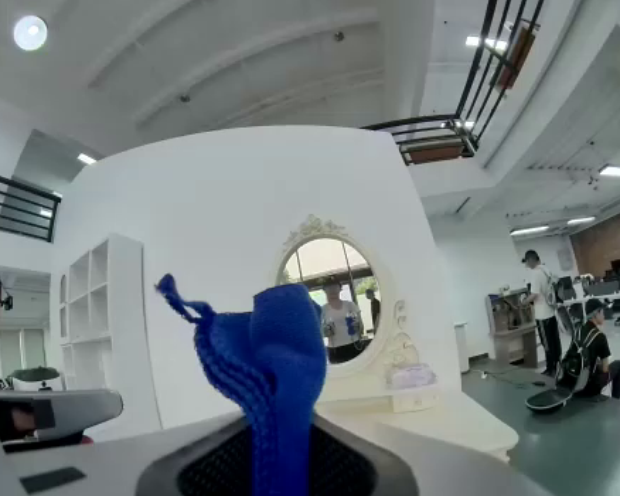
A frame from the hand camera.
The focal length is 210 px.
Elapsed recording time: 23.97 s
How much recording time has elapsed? The elapsed recording time is 23.97 seconds.
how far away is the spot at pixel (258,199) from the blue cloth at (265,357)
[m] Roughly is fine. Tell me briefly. 1.07 m or so.
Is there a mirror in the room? Yes, there is a mirror with an ornate frame.
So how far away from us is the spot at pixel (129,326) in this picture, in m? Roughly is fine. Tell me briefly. About 0.92 m from the camera.
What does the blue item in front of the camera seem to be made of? It seems to be made of soft fabric.
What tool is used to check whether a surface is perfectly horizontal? A spirit level
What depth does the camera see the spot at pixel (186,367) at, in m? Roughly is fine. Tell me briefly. That's 0.91 m.
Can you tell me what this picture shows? A gripper holds up a blue cloth in front of a cream vanity table with a mirror, in a bright, high-ceilinged room with people off to the right.
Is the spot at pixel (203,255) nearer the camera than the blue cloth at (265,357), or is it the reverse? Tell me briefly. That would be the blue cloth at (265,357).
